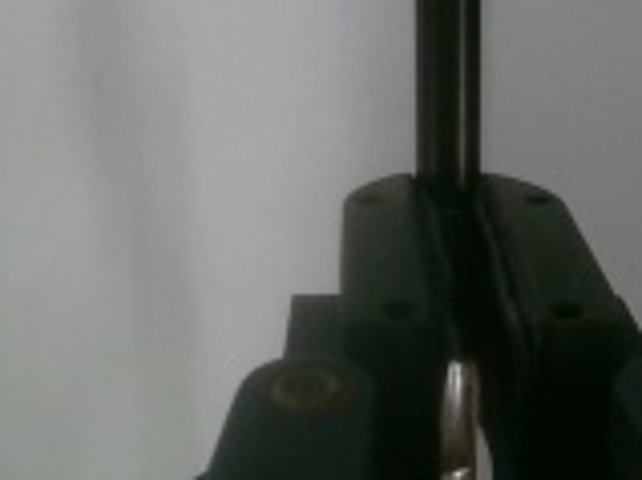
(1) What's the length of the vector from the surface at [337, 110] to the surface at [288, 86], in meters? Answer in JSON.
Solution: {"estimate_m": 0.010}
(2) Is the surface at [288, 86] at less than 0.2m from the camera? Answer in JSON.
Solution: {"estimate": true}
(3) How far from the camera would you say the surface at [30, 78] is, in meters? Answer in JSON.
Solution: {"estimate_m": 0.164}
